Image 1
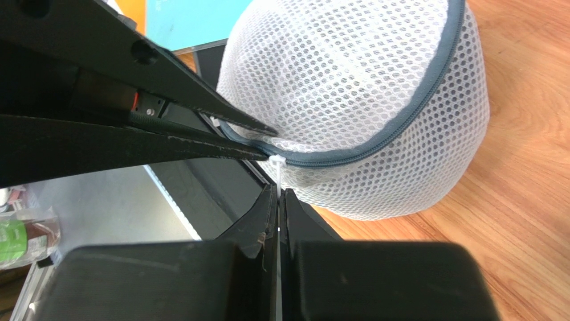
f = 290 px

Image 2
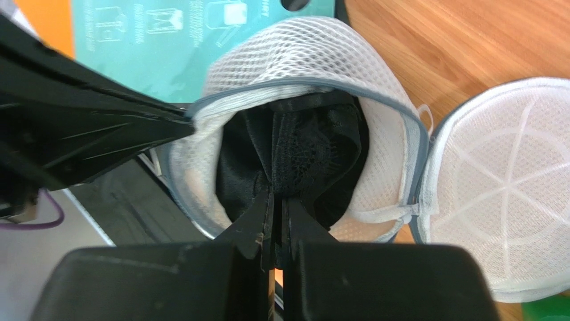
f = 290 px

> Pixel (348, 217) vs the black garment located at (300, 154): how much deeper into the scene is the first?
About 51mm.
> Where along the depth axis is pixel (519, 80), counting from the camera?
Its depth is about 220mm.
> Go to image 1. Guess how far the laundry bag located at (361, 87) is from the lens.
136mm.
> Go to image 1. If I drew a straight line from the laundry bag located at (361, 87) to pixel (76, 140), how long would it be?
That's roughly 116mm.
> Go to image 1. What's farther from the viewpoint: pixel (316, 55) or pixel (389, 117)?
Pixel (316, 55) is further.
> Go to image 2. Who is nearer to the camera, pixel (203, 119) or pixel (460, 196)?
The nearer one is pixel (203, 119).
